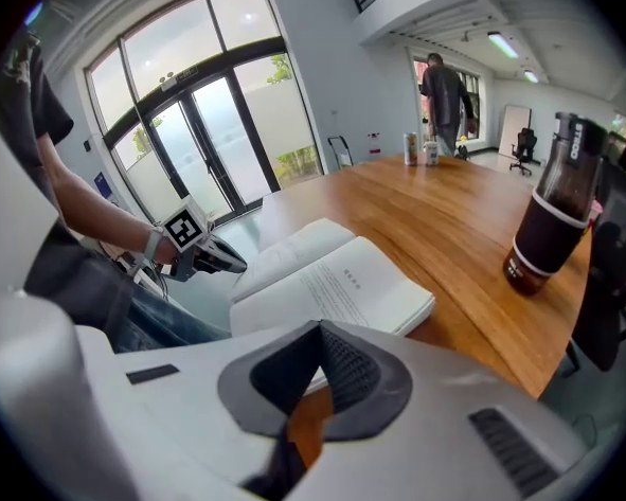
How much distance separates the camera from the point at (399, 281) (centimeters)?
~20.0 centimeters.
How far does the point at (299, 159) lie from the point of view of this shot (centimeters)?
~271.4 centimeters.
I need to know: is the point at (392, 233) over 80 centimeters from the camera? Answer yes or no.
No.
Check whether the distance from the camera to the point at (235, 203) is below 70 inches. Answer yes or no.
No.
